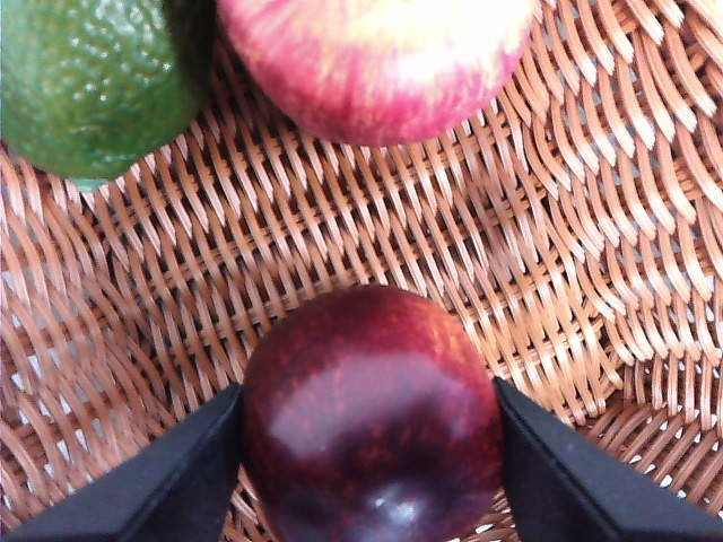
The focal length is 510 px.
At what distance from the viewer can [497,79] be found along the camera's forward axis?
0.102 metres

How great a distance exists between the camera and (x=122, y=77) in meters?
0.109

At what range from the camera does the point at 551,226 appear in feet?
0.520

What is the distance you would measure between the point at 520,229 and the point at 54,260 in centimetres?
13.4

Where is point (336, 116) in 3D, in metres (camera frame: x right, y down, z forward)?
(-0.007, -0.030, 0.100)

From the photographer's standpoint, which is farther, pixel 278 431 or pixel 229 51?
pixel 229 51

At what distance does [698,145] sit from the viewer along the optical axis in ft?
0.385

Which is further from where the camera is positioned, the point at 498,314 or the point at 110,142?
the point at 498,314

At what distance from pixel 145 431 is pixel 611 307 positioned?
0.142 metres

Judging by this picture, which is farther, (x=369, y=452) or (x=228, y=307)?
(x=228, y=307)

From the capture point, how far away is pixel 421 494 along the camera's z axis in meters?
0.092

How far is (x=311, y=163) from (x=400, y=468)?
0.096 m

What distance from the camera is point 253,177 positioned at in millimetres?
157

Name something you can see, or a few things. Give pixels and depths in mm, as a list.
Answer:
- plum (373,412): 93 mm
- basket (542,260): 160 mm

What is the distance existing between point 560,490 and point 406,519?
2.7 centimetres

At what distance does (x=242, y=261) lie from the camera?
0.522 feet

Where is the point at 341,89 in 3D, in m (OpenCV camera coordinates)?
(-0.005, -0.034, 0.095)

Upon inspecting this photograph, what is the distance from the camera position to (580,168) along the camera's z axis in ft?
0.473
